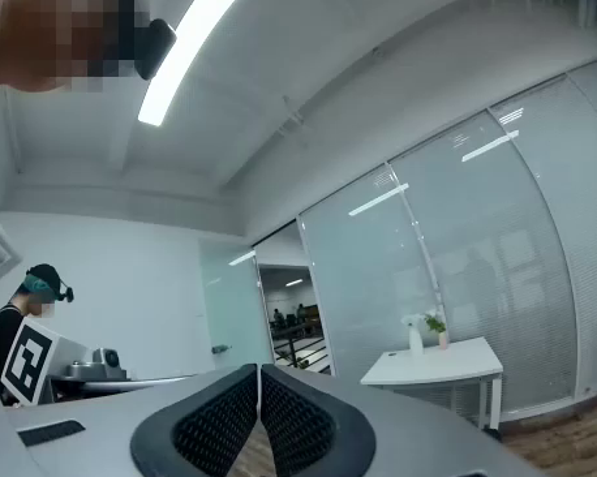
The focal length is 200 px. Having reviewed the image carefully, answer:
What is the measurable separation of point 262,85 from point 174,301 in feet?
7.616

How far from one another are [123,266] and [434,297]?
8.472 feet

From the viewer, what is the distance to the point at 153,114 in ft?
3.381

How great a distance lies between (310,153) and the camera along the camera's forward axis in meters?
2.199

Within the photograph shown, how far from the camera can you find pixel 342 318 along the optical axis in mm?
1726

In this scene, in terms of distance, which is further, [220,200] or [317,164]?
[220,200]

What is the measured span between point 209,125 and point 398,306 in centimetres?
256.1

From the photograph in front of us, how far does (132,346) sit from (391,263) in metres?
2.261

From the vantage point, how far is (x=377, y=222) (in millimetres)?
1694

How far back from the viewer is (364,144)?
183.8cm

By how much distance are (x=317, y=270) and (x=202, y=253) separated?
1262 mm

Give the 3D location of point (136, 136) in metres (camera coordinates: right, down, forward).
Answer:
(-1.651, -1.167, 1.569)

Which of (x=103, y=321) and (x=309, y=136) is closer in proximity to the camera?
(x=103, y=321)

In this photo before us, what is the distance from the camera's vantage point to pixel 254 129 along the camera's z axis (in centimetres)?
211.1

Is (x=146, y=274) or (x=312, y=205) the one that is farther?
(x=312, y=205)

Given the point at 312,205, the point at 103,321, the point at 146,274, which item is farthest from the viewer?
the point at 312,205

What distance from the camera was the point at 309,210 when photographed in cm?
212.2

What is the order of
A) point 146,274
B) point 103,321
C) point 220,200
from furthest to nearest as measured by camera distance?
point 220,200, point 146,274, point 103,321

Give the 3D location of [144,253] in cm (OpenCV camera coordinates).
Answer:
(-144.8, 10.9, 150.5)

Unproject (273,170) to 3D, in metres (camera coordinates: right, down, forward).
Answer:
(-0.310, -0.895, 2.517)

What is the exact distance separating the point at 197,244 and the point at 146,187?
90.7 cm

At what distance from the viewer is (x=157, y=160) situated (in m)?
1.957

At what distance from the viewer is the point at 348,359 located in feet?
5.298
